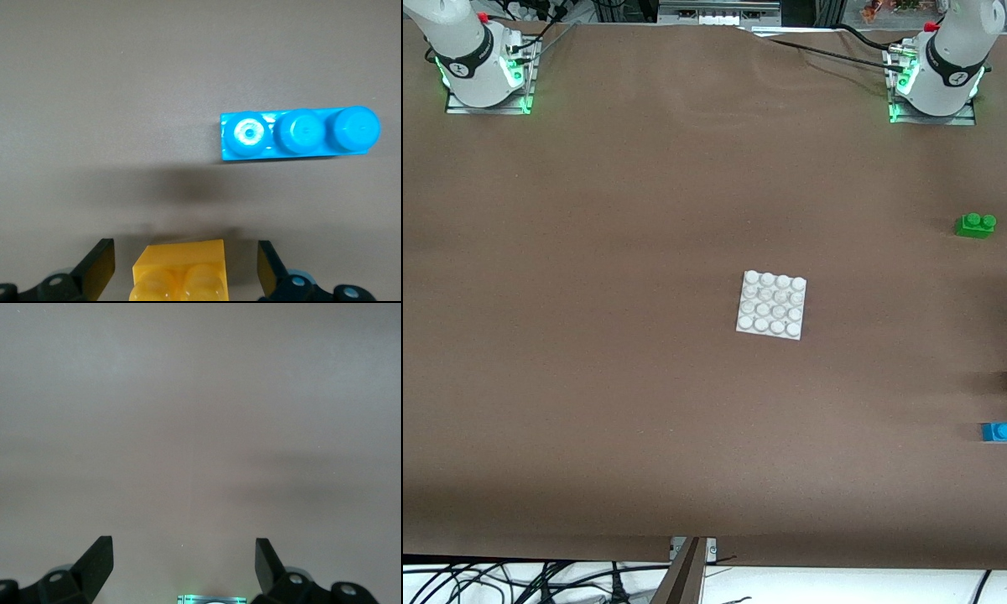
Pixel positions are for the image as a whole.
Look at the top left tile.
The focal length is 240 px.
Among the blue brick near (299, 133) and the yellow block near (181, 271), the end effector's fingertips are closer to the yellow block.
